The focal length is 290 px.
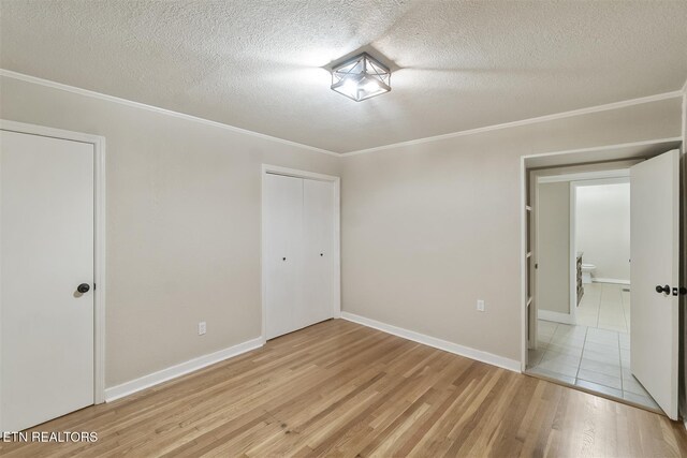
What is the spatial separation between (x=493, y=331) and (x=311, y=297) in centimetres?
232

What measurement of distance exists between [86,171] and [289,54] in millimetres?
1876

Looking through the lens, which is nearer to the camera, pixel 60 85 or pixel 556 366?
pixel 60 85

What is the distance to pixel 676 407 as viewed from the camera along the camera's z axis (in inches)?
83.5

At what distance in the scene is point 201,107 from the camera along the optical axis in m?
2.64

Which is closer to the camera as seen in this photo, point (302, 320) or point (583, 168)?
point (583, 168)

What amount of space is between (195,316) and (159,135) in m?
1.77

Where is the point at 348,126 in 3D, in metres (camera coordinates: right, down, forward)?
(0.05, -1.10, 3.14)

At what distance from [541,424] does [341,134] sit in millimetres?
3218

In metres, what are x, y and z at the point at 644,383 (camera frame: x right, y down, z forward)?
(2.59, 1.33, 2.53)

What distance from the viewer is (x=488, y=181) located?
123 inches

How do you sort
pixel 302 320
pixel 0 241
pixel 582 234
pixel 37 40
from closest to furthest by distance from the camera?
1. pixel 37 40
2. pixel 0 241
3. pixel 302 320
4. pixel 582 234

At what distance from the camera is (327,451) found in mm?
1896

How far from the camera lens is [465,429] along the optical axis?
210cm

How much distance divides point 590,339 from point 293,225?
406 cm

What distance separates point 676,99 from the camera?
89.0 inches

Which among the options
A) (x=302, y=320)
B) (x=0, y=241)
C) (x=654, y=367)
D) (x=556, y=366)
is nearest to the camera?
(x=0, y=241)

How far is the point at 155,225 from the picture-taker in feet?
8.72

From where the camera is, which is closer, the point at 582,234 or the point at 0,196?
the point at 0,196

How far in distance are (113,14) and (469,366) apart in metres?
3.84

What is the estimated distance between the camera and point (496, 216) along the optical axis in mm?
3086

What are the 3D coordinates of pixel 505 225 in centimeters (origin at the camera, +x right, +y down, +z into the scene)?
(167, -3, 303)

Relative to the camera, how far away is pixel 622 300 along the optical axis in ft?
18.3
